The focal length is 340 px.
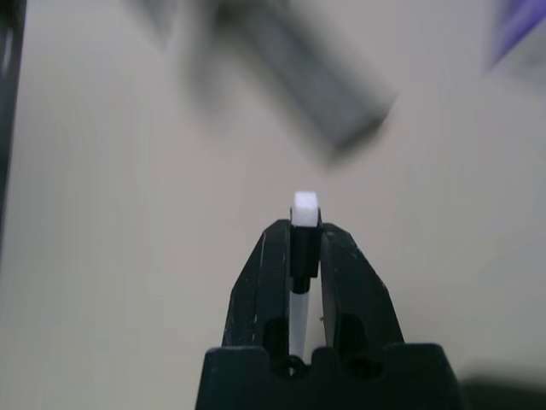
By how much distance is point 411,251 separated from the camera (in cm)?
23.2

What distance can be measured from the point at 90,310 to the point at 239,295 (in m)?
0.17

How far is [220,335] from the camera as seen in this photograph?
0.685 feet

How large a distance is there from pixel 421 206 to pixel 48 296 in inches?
10.12

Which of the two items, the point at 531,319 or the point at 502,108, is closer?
the point at 531,319

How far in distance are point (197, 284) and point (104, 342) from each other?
0.07 metres

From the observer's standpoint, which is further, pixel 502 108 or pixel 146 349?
pixel 502 108

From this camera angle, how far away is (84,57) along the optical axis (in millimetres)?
259

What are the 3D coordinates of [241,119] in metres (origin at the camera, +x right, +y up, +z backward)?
(-0.021, 0.063, -0.253)

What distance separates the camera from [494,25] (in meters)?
0.30

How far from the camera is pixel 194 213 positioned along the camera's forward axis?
229mm

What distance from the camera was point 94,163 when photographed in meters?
0.23

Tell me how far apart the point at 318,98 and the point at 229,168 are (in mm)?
81

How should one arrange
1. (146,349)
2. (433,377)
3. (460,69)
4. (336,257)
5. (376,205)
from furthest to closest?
(460,69) > (376,205) > (146,349) > (336,257) > (433,377)

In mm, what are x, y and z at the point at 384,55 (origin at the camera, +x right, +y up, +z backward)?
(95, 122, -278)

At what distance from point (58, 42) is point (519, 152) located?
0.37 m

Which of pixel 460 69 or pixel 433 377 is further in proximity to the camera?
pixel 460 69

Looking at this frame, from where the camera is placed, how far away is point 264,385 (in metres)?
0.06

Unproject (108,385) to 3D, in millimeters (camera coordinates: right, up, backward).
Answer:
(-95, -109, -197)

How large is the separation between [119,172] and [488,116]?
0.29 m

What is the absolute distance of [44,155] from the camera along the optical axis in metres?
0.23

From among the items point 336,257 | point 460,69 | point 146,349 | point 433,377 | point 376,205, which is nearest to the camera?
point 433,377

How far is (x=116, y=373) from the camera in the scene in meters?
0.20
